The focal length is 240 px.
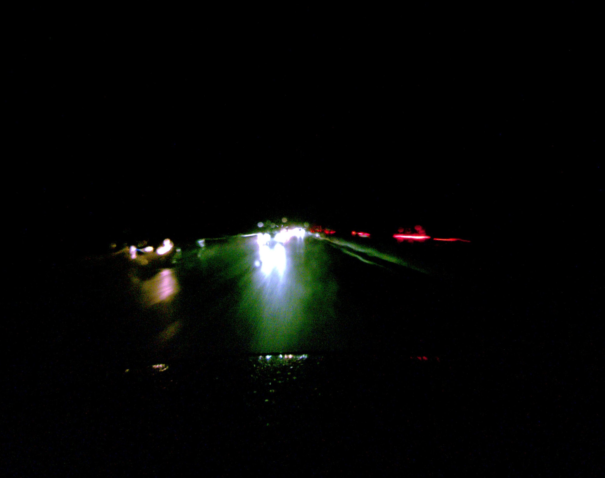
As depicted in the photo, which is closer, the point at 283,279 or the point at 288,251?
the point at 283,279

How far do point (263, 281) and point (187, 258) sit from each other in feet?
26.4

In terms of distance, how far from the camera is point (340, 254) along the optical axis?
15543 mm

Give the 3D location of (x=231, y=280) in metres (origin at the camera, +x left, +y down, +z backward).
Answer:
(2.43, 1.43, -8.23)

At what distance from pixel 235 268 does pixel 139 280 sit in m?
3.66

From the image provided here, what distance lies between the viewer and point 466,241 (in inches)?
707

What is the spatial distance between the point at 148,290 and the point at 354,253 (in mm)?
10255

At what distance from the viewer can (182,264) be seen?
1291 centimetres

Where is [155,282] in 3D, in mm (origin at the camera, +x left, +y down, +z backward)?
(5175, 1528, -8417)

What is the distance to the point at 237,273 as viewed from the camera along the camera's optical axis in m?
9.51

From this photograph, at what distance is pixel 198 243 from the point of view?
15199mm

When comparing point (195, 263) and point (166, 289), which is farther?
point (195, 263)

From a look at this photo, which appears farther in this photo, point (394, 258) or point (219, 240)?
point (219, 240)

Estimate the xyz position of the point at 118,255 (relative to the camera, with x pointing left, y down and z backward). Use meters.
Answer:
(15.61, 1.38, -20.12)

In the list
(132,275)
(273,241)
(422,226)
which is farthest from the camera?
(422,226)

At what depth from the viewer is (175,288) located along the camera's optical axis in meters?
7.37

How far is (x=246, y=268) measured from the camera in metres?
10.9

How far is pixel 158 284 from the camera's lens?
7987 millimetres

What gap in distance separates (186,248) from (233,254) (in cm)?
411

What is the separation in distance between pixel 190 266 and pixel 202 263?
3.47ft

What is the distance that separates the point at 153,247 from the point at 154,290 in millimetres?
5539

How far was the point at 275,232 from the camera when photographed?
99.8 feet

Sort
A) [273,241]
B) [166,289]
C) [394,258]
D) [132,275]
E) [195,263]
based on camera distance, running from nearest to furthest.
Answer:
1. [166,289]
2. [394,258]
3. [132,275]
4. [195,263]
5. [273,241]
